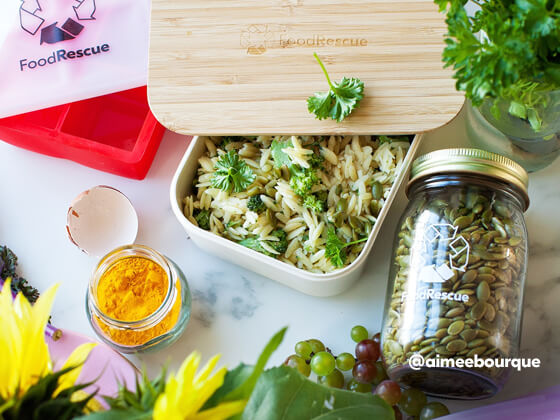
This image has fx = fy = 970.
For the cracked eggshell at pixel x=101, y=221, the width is 4.7 cm.
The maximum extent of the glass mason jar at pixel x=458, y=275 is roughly 14.9 cm.
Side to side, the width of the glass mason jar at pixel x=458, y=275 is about 8.0 cm.
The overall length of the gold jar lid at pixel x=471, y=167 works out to 6.8 cm.
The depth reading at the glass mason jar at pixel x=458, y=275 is 57.1 cm.
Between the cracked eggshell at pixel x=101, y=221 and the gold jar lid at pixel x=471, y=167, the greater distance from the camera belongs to the cracked eggshell.
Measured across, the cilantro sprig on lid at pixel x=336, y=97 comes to 3.8 cm.
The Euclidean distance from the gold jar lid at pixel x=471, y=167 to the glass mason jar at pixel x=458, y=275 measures 6.5 cm.
